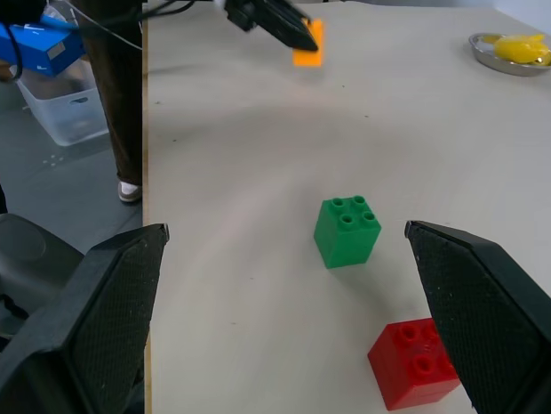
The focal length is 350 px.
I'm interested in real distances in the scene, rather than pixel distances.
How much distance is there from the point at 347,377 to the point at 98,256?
6.44 inches

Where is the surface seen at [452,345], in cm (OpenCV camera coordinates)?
(4.1, 3.2, 8.0)

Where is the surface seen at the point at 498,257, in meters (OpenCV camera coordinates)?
(0.046, 0.010, 0.072)

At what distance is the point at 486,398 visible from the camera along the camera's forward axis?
0.068 meters

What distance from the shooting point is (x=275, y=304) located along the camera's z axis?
0.723 feet

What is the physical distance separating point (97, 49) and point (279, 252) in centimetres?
81.6

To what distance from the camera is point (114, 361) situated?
0.221 feet

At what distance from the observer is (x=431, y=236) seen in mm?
91

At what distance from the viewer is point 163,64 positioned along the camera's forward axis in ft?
1.450

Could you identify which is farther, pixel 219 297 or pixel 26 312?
pixel 26 312

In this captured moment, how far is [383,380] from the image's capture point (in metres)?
0.185

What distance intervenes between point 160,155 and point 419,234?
26.8 cm

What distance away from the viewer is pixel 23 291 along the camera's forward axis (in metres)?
0.368

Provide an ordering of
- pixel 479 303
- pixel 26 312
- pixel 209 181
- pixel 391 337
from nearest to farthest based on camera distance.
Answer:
1. pixel 479 303
2. pixel 391 337
3. pixel 209 181
4. pixel 26 312

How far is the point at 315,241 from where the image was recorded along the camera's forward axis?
25.8cm

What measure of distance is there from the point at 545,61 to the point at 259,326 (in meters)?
0.595

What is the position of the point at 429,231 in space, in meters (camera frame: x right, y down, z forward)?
(0.041, 0.006, 0.093)

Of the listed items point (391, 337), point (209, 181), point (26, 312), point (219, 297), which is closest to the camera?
point (391, 337)

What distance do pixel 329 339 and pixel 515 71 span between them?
54.0cm

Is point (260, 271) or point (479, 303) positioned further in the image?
point (260, 271)

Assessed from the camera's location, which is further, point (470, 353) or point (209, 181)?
point (209, 181)

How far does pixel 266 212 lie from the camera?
0.909 ft

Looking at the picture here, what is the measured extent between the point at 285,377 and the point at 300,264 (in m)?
0.077
